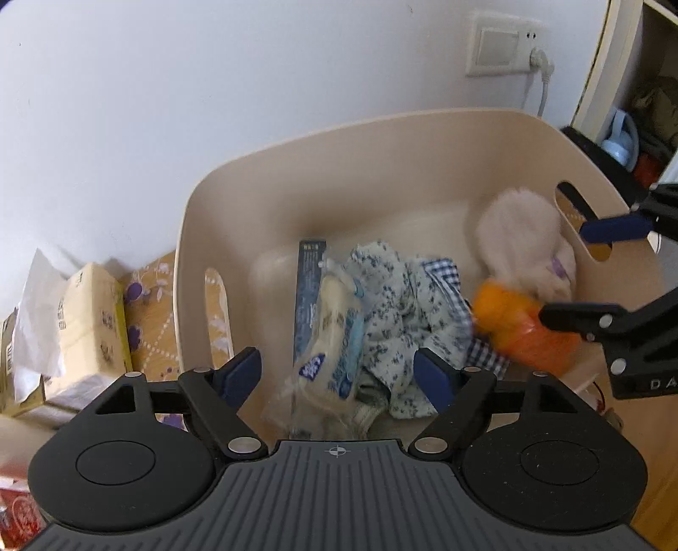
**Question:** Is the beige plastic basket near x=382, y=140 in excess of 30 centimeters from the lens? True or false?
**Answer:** false

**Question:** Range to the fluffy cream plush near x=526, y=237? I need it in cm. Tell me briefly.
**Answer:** About 22.1 centimeters.

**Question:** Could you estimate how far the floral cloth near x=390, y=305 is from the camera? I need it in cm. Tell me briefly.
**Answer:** Somewhere near 22.5 centimeters.

